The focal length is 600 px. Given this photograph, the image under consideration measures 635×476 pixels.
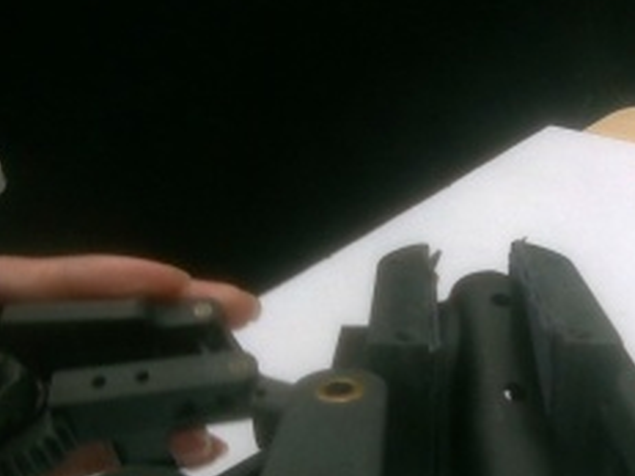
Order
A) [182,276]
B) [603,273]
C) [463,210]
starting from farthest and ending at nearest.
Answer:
[463,210], [603,273], [182,276]

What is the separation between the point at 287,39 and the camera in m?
1.105

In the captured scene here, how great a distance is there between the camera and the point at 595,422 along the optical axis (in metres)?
0.072

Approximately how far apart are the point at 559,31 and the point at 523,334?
1.534 metres

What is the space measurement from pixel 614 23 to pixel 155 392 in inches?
59.39

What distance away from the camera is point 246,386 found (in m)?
0.153

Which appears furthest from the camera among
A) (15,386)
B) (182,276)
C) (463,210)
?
(463,210)

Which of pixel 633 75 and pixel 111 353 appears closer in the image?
pixel 111 353

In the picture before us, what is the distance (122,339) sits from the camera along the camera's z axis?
0.162m

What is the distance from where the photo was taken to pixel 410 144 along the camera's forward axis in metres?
1.272

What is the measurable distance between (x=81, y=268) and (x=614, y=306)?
0.265 m

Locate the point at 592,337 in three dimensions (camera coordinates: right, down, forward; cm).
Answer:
(3.6, 1.3, 7.3)

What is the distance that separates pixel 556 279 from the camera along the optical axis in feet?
0.292

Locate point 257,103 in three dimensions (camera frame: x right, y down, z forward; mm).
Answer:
(-100, -236, 1085)

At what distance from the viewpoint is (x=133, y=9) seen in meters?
0.965

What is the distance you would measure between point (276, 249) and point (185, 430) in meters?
0.985

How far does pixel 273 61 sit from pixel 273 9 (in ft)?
0.292

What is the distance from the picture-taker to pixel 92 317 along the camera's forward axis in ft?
0.526

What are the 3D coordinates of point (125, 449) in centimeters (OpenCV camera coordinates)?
(-4.9, 5.6, 16.5)

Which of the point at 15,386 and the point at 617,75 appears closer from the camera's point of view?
the point at 15,386

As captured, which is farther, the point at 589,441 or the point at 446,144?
the point at 446,144

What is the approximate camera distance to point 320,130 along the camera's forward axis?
1.158 meters

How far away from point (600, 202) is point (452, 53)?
0.984 metres
